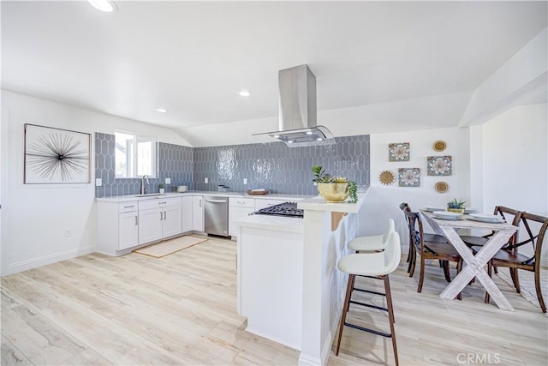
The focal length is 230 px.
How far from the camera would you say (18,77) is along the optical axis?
2432 mm

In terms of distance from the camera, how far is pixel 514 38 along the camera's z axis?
1712 mm

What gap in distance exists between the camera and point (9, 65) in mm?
2176

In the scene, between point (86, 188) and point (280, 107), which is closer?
point (280, 107)

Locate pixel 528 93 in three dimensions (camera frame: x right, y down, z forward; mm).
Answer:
(2298, -811, 2068)

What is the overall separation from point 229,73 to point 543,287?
4.10m

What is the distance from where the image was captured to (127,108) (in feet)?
11.5

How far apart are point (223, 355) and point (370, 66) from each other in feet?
8.82

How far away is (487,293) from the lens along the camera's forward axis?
2.27 meters

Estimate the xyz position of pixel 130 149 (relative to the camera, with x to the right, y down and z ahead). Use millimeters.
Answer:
(-2705, -630, 4324)

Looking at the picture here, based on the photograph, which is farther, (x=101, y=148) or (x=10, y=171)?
(x=101, y=148)

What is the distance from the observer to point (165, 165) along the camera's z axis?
491 centimetres

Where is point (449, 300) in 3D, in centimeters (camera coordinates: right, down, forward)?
(177, 118, 231)

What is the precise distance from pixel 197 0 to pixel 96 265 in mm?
3470

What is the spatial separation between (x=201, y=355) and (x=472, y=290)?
284 cm

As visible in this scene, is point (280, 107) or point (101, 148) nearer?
point (280, 107)

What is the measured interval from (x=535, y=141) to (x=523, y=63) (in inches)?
83.8

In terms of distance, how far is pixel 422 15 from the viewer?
4.89 ft

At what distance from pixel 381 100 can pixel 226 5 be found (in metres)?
2.47

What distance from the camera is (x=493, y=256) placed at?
2.30 meters

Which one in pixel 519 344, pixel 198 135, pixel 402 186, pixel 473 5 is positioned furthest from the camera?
pixel 198 135

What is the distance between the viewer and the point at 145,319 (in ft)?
6.48

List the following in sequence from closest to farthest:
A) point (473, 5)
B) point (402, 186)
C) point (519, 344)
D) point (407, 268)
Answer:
point (473, 5) → point (519, 344) → point (407, 268) → point (402, 186)
